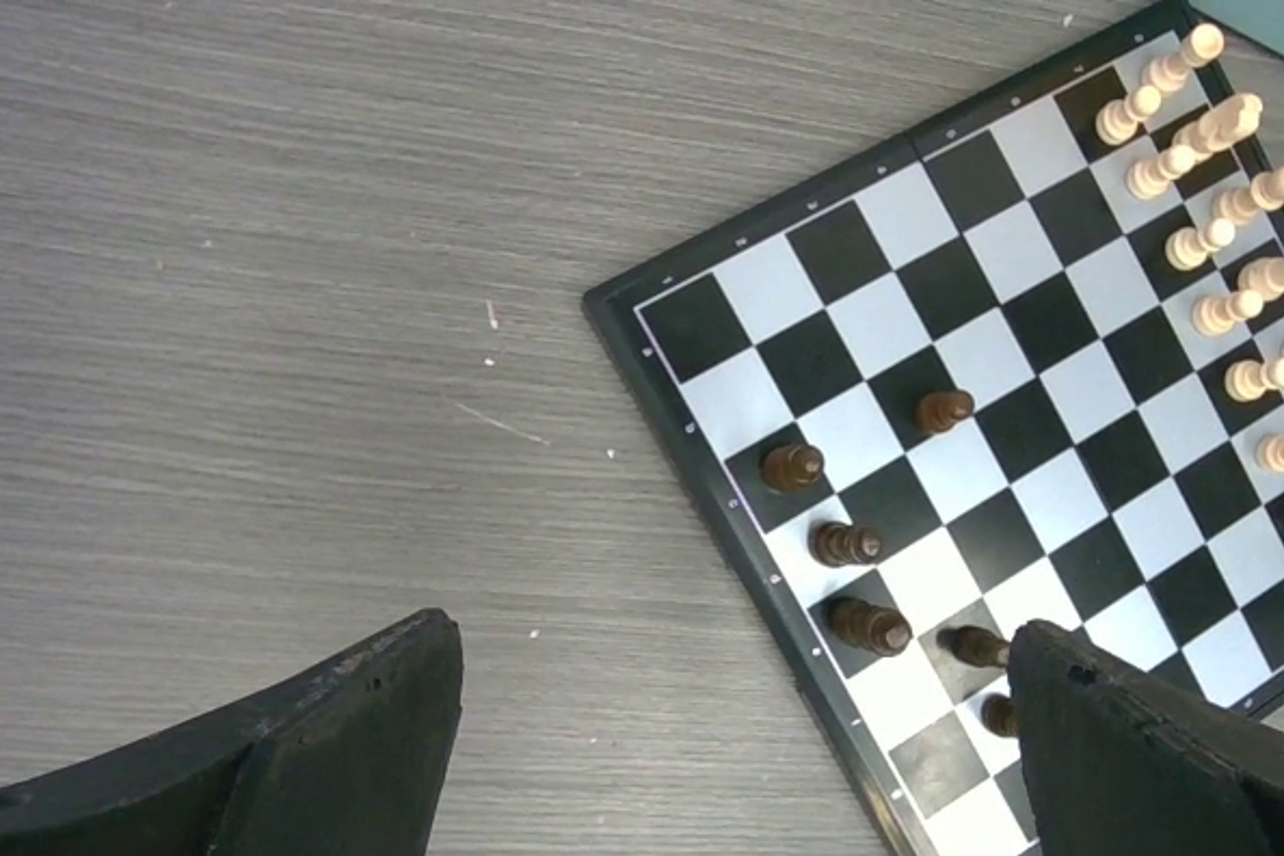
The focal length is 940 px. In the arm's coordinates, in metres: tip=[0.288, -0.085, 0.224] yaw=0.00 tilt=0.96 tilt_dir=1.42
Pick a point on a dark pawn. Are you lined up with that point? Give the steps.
Dark pawn: at (865, 625)
Spot straight below the gripper: (626, 612)
Offset right in the picture ≈ 0.075 m
Offset up in the picture ≈ -0.004 m
Picture right, in the arm's axes = (cos(yaw), sin(yaw)) = (cos(0.00), sin(0.00)) = (1.000, 0.000)
Picture up, in the arm's axes = (-sin(yaw), cos(yaw)) = (0.000, 1.000)
Move = offset right × picture right + offset up × picture up = 0.075 × (1.000, 0.000) + (-0.004) × (0.000, 1.000) = (0.075, -0.004) m
Target = tip + move = (0.288, -0.085) + (0.075, -0.004) = (0.363, -0.089) m
Distance to move = √(0.075² + (-0.004)²) = 0.075 m
Lined up (within 0.02 m)? 0.075 ≥ 0.02, so no
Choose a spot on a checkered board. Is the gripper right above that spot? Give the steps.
Checkered board: at (947, 269)
Spot straight below the gripper: (626, 612)
Offset right in the picture ≈ 0.121 m
Offset up in the picture ≈ 0.132 m
Picture right, in the arm's axes = (cos(yaw), sin(yaw)) = (cos(0.00), sin(0.00)) = (1.000, 0.000)
Picture up, in the arm's axes = (-sin(yaw), cos(yaw)) = (0.000, 1.000)
Move = offset right × picture right + offset up × picture up = 0.121 × (1.000, 0.000) + 0.132 × (0.000, 1.000) = (0.121, 0.132) m
Target = tip + move = (0.288, -0.085) + (0.121, 0.132) = (0.409, 0.047) m
Distance to move = √(0.121² + 0.132²) = 0.179 m
Lined up (within 0.02 m)? 0.179 ≥ 0.02, so no
